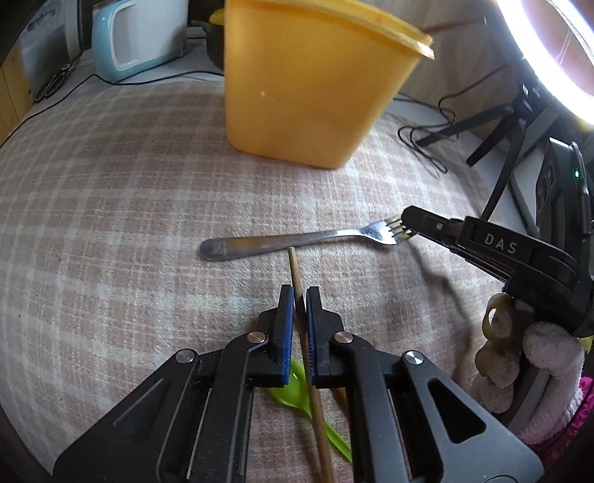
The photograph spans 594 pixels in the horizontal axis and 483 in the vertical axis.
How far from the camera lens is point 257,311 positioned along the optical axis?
0.133 meters

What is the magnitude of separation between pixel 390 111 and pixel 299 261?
0.976 ft

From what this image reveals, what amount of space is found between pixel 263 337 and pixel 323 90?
5.48 inches

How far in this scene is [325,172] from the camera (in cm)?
19.8

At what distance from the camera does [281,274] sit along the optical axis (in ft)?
0.484

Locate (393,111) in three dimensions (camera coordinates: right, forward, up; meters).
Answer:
(0.152, 0.306, 0.198)

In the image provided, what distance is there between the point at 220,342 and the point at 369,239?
13.2 cm

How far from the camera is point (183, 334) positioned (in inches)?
4.48

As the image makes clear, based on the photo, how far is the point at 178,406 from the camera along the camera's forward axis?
42 millimetres

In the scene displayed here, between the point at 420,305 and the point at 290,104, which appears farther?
the point at 420,305

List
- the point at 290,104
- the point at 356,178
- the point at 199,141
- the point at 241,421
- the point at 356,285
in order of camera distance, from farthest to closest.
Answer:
the point at 356,178 → the point at 199,141 → the point at 356,285 → the point at 290,104 → the point at 241,421

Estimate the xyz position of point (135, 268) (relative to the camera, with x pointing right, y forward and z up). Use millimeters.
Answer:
(-107, 122, -22)

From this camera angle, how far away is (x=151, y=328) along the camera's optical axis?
0.358ft

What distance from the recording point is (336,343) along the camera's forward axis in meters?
0.074

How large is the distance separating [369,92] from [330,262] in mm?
120

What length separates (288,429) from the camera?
102 millimetres

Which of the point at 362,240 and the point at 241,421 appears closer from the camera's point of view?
the point at 241,421
